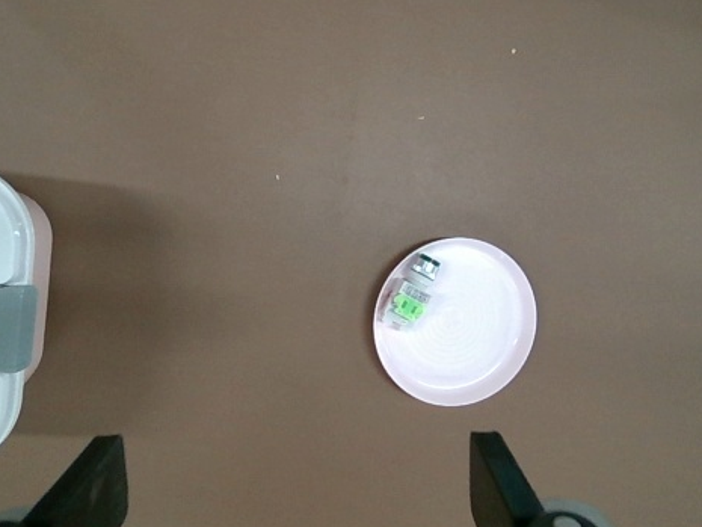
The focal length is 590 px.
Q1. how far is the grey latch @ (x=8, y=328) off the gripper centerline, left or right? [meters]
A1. Left: 0.233 m.

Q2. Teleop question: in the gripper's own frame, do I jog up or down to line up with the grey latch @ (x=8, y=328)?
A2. Down.

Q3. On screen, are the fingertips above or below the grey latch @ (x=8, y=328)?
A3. Below.

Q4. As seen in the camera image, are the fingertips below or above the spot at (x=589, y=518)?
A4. Above.

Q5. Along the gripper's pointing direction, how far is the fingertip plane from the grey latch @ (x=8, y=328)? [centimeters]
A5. About 26.9 cm.

